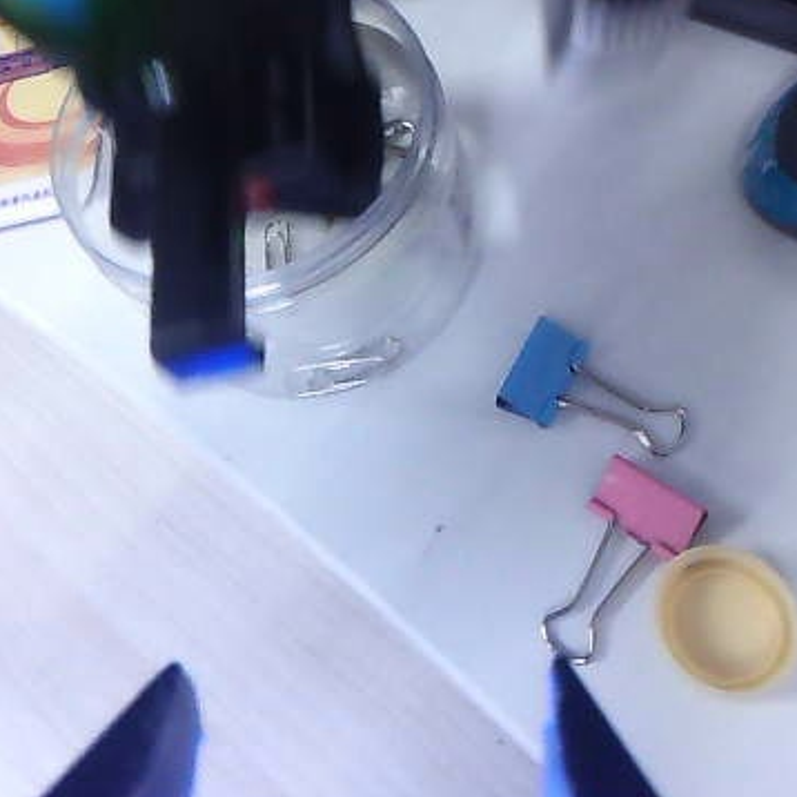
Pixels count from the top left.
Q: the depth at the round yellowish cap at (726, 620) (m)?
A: Depth: 0.236 m.
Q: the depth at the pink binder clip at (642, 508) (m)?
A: Depth: 0.247 m.
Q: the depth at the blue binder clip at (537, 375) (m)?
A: Depth: 0.267 m.
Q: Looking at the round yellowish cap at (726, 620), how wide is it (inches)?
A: I'd say 1.2 in.
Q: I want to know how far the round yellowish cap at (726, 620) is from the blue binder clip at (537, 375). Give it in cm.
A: approx 7.5 cm
